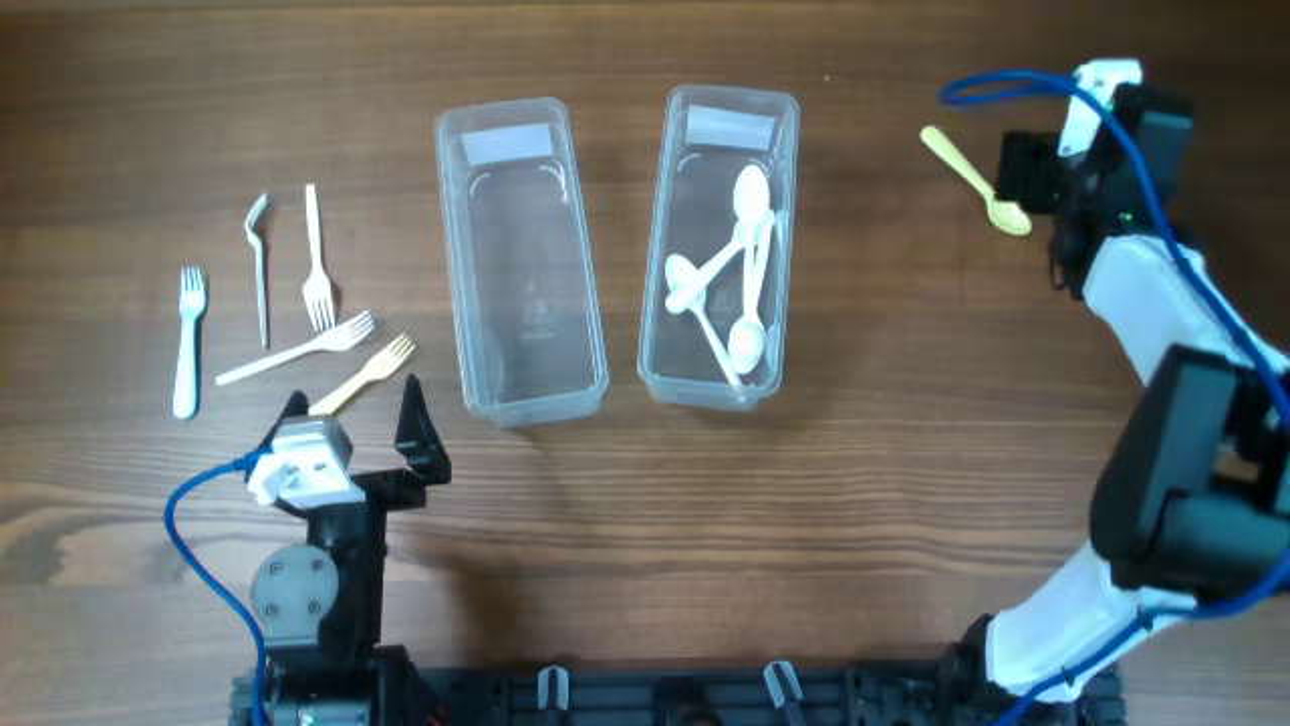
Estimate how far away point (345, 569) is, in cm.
61.3
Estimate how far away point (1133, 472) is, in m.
0.497
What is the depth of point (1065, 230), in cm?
68.8
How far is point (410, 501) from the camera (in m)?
0.721
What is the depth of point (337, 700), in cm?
62.8
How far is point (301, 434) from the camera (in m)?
0.756
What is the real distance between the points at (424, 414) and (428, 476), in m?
0.051
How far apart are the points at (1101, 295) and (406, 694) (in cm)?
58.4
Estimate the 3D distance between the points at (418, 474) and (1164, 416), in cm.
51.8
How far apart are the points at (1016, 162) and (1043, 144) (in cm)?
3.4
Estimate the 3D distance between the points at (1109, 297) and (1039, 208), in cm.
23.1
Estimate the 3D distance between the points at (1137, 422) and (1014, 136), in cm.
40.6
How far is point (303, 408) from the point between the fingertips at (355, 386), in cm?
5.0
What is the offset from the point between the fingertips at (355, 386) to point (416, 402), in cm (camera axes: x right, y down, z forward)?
5.2, 1.3, -1.0
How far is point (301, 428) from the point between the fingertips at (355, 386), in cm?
5.7
